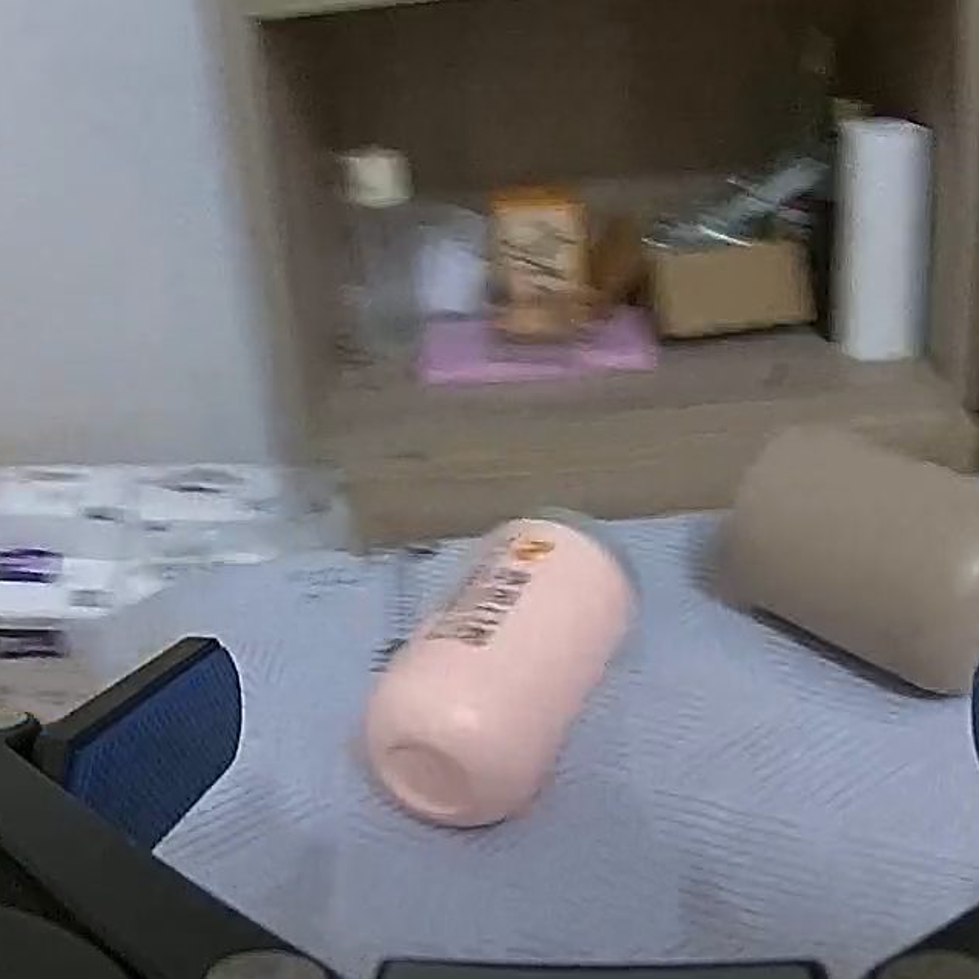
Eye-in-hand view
Q: To drag the taupe cup @ (873, 573) away from the pink cup @ (497, 672), should I pull it leftward in the picture?
A: no
Q: Suppose the pale patterned cloth @ (735, 803) moved straight down the image without any sideways drift. Would it end up in the right half of the frame?
A: yes
Q: If a tool sweeps the pink cup @ (497, 672) leftward in the camera image, does the pink cup @ (497, 672) get closer to the taupe cup @ (873, 573)?
A: no
